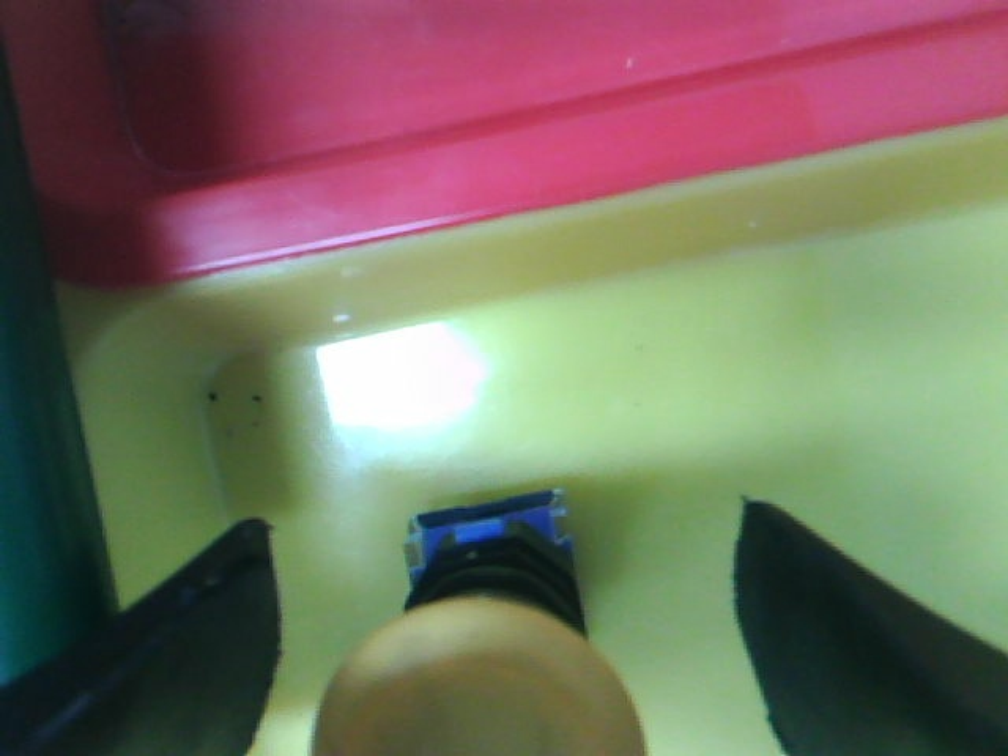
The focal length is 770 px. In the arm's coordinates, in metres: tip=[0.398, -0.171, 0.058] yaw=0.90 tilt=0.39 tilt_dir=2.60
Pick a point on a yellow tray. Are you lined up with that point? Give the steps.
Yellow tray: pixel (781, 331)
Going straight down, the gripper lands at: (518, 572)
Error right in the picture ~ 0.053 m
Error up in the picture ~ 0.038 m
Picture right, in the arm's axes = (cos(yaw), sin(yaw)) = (cos(0.90), sin(0.90)) = (0.622, 0.783)
Picture up, in the arm's axes = (-sin(yaw), cos(yaw)) = (-0.783, 0.622)
Move = error right * picture right + error up * picture up = 0.053 * (0.622, 0.783) + 0.038 * (-0.783, 0.622) = (0.003, 0.065) m
New position = tip + move = (0.398, -0.171) + (0.003, 0.065) = (0.401, -0.106) m
Distance to move = sqrt(0.003**2 + 0.065**2) = 0.065 m
Lined up (within 0.02 m)? 0.065 >= 0.02, so no
